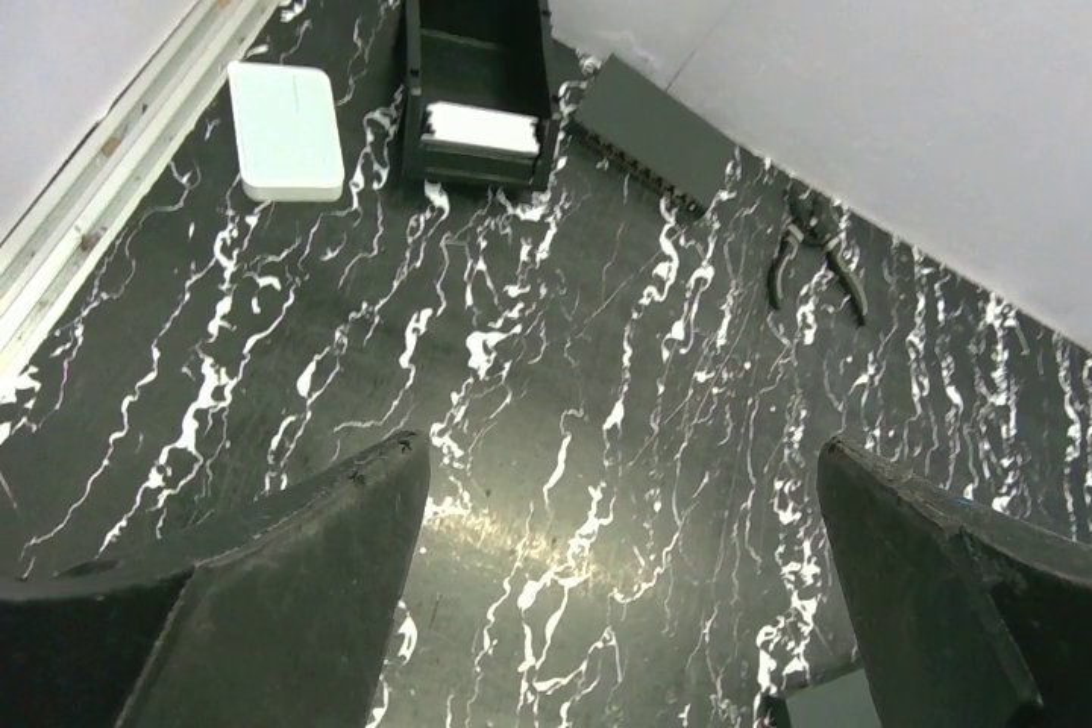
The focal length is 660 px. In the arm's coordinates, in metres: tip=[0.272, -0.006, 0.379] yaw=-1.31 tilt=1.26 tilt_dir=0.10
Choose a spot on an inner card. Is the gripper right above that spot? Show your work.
Inner card: at (483, 128)
Spot straight below the gripper: (398, 551)
Offset right in the image: about 0.019 m
Offset up in the image: about 0.326 m
Image right, in the arm's axes = (cos(yaw), sin(yaw)) = (cos(-1.31), sin(-1.31)) = (0.258, -0.966)
Image up, in the arm's axes = (-sin(yaw), cos(yaw)) = (0.966, 0.258)
Move = offset right * image right + offset up * image up = 0.019 * (0.258, -0.966) + 0.326 * (0.966, 0.258) = (0.320, 0.066) m
Target = tip + move = (0.272, -0.006) + (0.320, 0.066) = (0.592, 0.060) m
Length of the move = sqrt(0.320^2 + 0.066^2) = 0.327 m
Lined up (within 0.02 m)? 0.327 >= 0.02, so no
